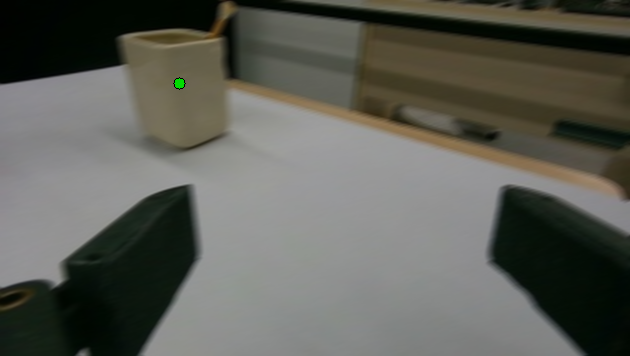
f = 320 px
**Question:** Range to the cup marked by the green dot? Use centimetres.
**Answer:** 30.4

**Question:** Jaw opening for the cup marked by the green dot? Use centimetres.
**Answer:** 9.4

